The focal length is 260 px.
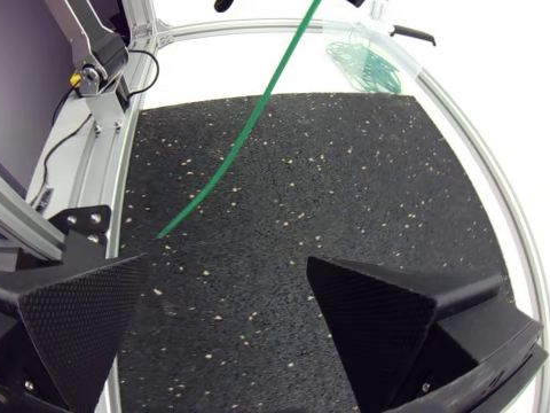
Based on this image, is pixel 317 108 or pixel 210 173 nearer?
pixel 210 173

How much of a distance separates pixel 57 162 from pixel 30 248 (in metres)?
0.293

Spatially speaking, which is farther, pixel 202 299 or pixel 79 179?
pixel 79 179

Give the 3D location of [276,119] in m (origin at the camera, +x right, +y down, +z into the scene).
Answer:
(0.005, -0.142, 0.414)

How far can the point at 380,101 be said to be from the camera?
0.476 metres

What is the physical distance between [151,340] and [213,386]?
0.084m

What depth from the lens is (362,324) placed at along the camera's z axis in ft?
0.225

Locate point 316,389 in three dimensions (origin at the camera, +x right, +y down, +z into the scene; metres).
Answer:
(0.053, 0.192, 0.225)

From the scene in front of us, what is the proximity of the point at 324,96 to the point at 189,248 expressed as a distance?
0.365 meters

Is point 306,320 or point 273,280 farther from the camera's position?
point 273,280

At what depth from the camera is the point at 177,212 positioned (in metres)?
0.314

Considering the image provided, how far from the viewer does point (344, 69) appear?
520mm

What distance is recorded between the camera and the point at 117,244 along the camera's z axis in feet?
0.926

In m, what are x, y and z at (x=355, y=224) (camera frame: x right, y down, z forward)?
(0.105, 0.023, 0.327)

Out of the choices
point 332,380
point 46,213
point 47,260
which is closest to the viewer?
point 47,260

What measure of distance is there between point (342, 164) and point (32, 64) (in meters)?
1.910

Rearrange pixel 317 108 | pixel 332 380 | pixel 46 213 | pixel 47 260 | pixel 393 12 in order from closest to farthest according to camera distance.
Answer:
pixel 47 260
pixel 332 380
pixel 46 213
pixel 317 108
pixel 393 12

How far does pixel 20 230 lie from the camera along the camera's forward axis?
0.442ft

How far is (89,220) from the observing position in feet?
0.857

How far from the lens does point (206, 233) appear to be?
30.4 cm

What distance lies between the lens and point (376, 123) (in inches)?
17.18

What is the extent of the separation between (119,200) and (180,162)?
104 mm

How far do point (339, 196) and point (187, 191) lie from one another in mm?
205
